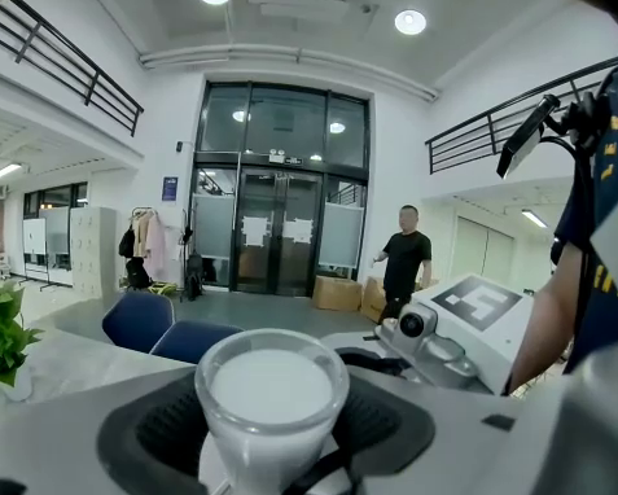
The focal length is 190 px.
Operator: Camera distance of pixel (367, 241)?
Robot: Around 3.98m
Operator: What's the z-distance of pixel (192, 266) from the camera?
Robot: Around 3.02m
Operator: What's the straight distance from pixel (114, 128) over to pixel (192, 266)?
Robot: Around 2.71m
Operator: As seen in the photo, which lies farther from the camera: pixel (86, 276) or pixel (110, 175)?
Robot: Pixel (110, 175)
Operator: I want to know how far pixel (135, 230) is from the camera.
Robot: Around 2.44m
